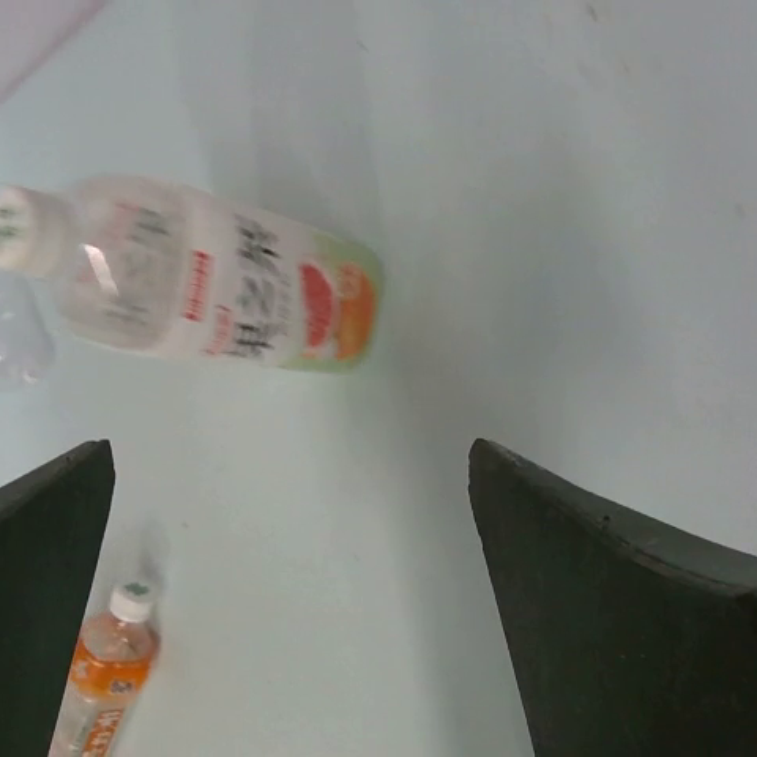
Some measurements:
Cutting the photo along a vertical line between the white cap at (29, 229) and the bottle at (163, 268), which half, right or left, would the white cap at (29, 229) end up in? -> left
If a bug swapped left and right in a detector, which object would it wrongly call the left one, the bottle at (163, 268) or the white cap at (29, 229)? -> the bottle
